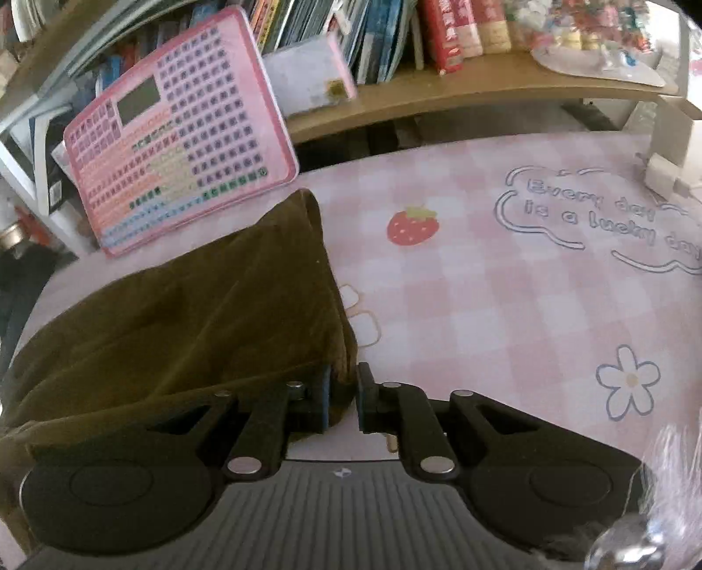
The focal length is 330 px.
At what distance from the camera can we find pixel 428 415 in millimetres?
76

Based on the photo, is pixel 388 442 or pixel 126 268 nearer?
pixel 388 442

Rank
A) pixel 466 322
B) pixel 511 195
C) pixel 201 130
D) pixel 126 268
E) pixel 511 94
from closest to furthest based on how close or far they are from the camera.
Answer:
pixel 466 322 < pixel 511 195 < pixel 511 94 < pixel 201 130 < pixel 126 268

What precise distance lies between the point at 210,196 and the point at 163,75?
0.523 ft

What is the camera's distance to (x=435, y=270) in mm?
198

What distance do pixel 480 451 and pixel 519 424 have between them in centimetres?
1.6

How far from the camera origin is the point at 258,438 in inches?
2.56

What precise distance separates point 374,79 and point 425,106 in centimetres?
8.5

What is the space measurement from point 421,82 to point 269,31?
6.83 inches

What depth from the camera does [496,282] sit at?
178 mm

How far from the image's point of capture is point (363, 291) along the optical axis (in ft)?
0.68

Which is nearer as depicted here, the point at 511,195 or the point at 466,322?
the point at 466,322

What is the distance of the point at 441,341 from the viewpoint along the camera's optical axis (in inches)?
6.71

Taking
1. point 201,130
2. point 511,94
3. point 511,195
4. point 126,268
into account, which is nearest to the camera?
point 511,195

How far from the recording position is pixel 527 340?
5.99 inches

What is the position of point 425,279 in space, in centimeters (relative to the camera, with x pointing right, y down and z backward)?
(5.2, -0.9, -19.7)

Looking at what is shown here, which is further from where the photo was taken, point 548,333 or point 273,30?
point 273,30

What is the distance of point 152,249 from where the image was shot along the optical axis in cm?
34.9

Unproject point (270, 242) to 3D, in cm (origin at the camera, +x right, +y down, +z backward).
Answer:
(-4.6, -3.3, -20.4)

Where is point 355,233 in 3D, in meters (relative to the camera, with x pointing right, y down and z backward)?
(0.010, -0.044, -0.242)

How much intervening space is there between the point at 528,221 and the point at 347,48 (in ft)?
0.84

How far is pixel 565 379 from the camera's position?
0.13 metres

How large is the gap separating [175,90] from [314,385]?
0.35 m
